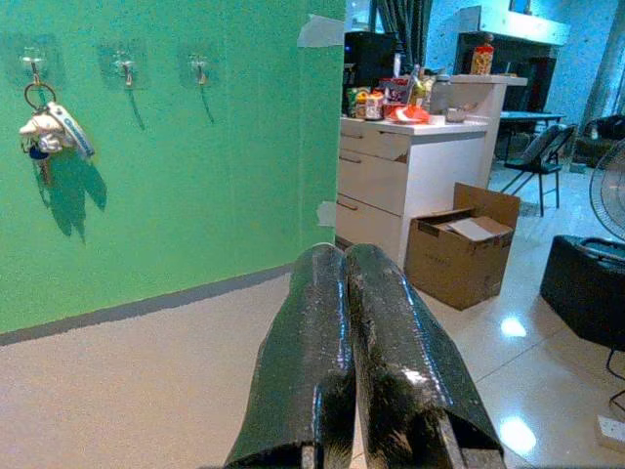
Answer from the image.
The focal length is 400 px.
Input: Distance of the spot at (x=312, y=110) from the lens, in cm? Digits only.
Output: 57
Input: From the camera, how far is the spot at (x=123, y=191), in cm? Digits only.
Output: 47
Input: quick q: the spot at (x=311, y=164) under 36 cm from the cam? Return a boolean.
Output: false
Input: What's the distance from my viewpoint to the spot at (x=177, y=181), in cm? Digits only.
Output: 50
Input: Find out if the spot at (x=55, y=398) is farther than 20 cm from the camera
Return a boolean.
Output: true
